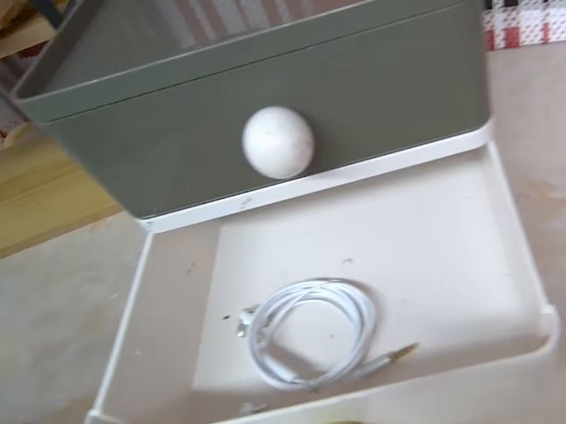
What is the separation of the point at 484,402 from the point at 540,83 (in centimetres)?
36.2

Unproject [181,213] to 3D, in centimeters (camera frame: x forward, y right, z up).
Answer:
(26.3, -4.9, -0.1)

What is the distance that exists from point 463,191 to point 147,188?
17.7cm

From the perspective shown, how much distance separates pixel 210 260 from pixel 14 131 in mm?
611

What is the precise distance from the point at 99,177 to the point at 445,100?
171 millimetres

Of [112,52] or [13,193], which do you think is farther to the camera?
[13,193]

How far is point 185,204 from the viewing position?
0.260 m

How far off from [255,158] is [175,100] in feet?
0.134

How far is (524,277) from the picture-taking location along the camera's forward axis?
177mm

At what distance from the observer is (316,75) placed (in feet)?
0.649

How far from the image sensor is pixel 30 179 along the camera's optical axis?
66.0 cm

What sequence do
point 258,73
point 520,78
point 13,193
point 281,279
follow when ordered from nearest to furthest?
point 258,73 → point 281,279 → point 520,78 → point 13,193

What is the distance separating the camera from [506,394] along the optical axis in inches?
6.64

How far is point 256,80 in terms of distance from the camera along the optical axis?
203 millimetres

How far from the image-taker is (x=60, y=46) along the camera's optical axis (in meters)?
0.263

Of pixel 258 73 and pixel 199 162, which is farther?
pixel 199 162

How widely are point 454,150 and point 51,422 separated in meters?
0.375

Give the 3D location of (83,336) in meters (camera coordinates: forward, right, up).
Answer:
(0.461, -0.165, -0.105)

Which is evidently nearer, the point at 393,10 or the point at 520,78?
the point at 393,10

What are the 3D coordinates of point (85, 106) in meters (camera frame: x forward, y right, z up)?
(0.223, -0.077, 0.040)

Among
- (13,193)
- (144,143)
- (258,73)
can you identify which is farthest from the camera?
(13,193)

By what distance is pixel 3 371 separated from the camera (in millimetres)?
473

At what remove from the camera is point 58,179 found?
2.072 ft
